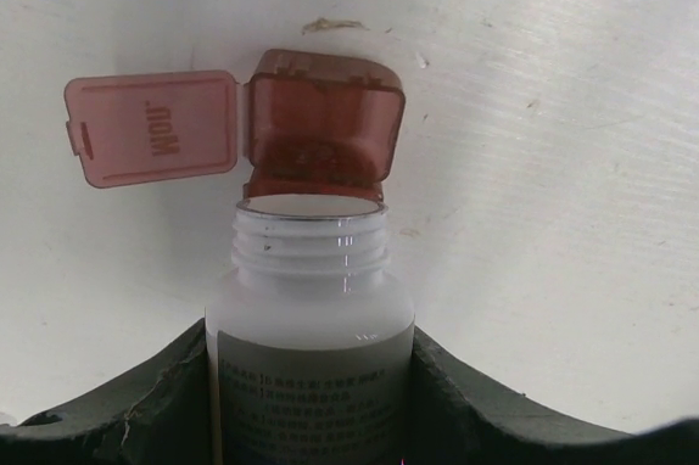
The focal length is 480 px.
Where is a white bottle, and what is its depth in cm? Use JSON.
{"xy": [311, 321], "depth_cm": 9.7}
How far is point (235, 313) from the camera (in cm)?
10.2
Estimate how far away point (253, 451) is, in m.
0.10
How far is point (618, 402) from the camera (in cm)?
22.9
